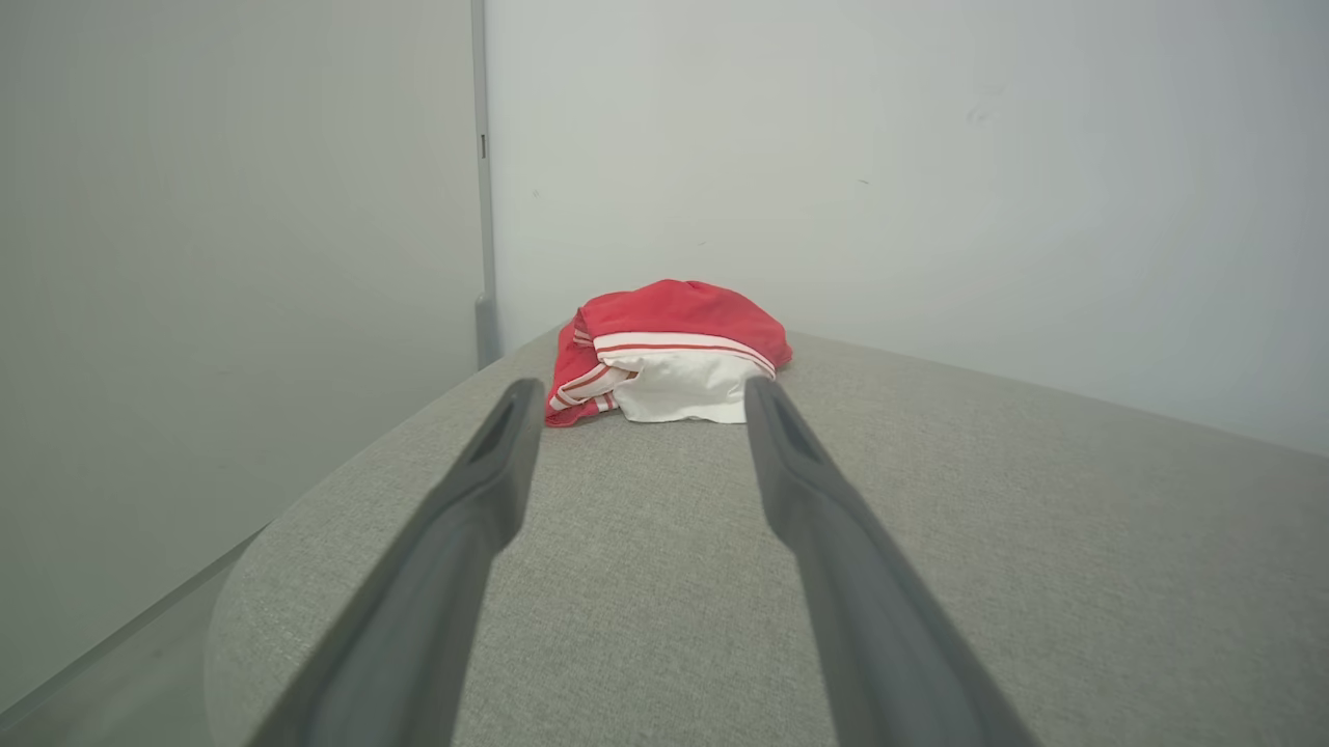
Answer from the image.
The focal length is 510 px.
Please tell me how long the garment is. Report lengths in centimeters. Return JSON. -> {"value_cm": 20.3}
Let me know the depth of the garment. Report lengths in centimeters. Return JSON. -> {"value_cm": 38.0}
